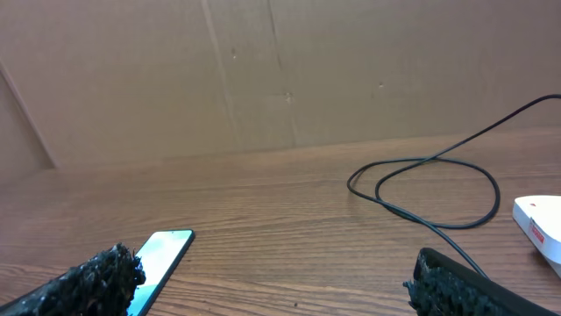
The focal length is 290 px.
Relative to my gripper, is the white adapter on the left or the right?
Answer:
right
In this picture, how far from the camera is the white adapter?
Answer:
about 304 millimetres
